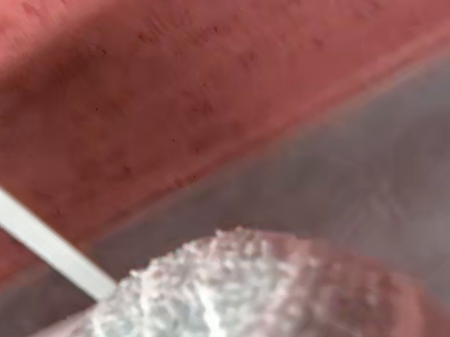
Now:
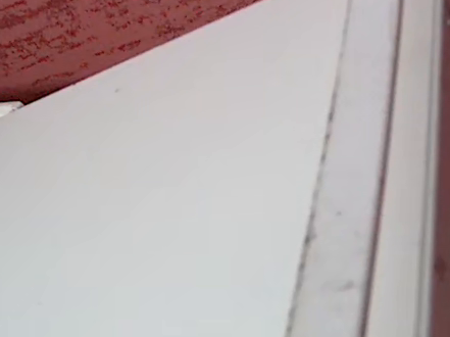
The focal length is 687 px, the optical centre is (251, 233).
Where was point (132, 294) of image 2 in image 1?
out of view
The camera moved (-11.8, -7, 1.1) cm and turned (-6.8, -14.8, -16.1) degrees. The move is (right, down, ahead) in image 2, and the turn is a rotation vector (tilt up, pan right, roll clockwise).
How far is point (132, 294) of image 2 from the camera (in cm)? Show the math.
Same point in image 1: out of view, so can't triangulate
Estimated depth: about 14.6 cm
